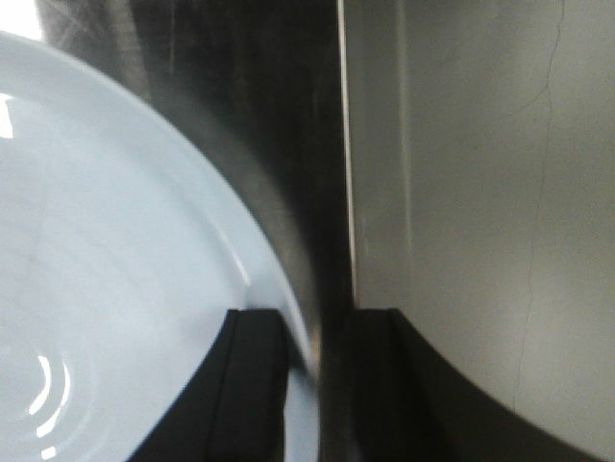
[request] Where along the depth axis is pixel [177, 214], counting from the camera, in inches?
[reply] 4.3 inches.
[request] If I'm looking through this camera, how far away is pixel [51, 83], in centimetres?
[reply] 10.4 centimetres.
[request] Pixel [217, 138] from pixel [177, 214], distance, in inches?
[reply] 0.9 inches.
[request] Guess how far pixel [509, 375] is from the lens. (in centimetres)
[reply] 91.8 centimetres.
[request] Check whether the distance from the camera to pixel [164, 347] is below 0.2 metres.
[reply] Yes.
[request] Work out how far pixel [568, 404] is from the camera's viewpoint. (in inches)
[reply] 35.1 inches.
